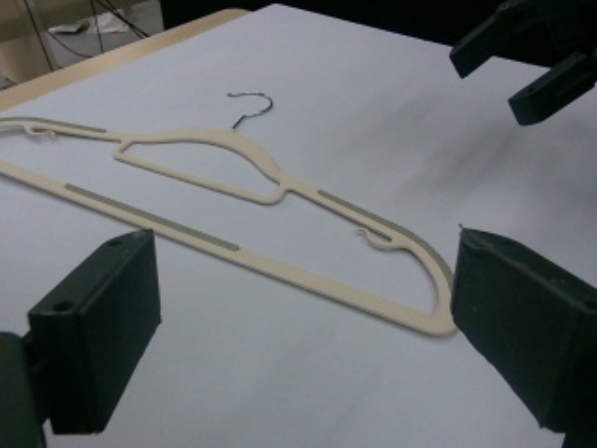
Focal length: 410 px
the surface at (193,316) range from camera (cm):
23
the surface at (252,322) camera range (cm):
23
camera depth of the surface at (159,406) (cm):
19
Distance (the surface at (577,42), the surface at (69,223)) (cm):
37
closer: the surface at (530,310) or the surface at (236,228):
surface at (530,310)
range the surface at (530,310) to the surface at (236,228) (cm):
22
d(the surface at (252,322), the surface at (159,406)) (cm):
6
